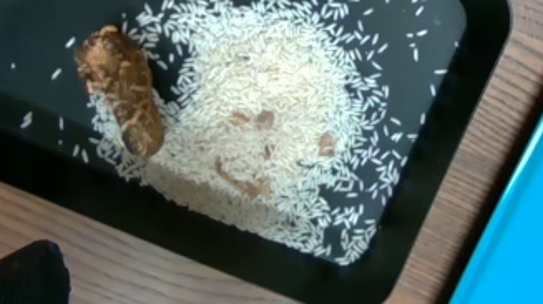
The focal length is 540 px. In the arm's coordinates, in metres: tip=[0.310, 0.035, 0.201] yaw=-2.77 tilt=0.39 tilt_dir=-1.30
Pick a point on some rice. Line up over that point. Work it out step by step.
Rice: at (268, 115)
Going straight down, the gripper lands at: (310, 117)
Gap right in the picture ≈ -0.022 m
Gap up in the picture ≈ 0.001 m
Picture right, in the arm's axes = (cos(yaw), sin(yaw)) = (cos(-2.77), sin(-2.77)) = (-0.932, -0.363)
Picture up, in the arm's axes = (-sin(yaw), cos(yaw)) = (0.363, -0.932)
Move = gap right · picture right + gap up · picture up = -0.022 · (-0.932, -0.363) + 0.001 · (0.363, -0.932) = (0.021, 0.007) m
Target = tip + move = (0.310, 0.035) + (0.021, 0.007) = (0.331, 0.042) m
Distance to move = √(0.021² + 0.007²) = 0.022 m
Lined up already (within 0.02 m)? 0.022 ≥ 0.02, so no
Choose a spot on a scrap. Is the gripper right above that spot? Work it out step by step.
Scrap: at (123, 88)
Going straight down, the gripper lands at: (310, 117)
Gap right in the picture ≈ -0.092 m
Gap up in the picture ≈ 0.018 m
Picture right, in the arm's axes = (cos(yaw), sin(yaw)) = (cos(-2.77), sin(-2.77)) = (-0.932, -0.363)
Picture up, in the arm's axes = (-sin(yaw), cos(yaw)) = (0.363, -0.932)
Move = gap right · picture right + gap up · picture up = -0.092 · (-0.932, -0.363) + 0.018 · (0.363, -0.932) = (0.092, 0.017) m
Target = tip + move = (0.310, 0.035) + (0.092, 0.017) = (0.402, 0.052) m
Distance to move = √(0.092² + 0.017²) = 0.094 m
Lined up (within 0.02 m)? 0.094 ≥ 0.02, so no
